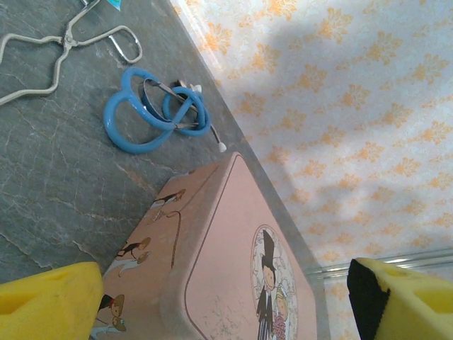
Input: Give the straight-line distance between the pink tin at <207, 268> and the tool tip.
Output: Distance is 8.4 cm.
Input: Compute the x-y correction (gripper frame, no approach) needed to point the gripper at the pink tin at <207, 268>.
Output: The gripper should go 1.2 cm to the left and 5.8 cm down.
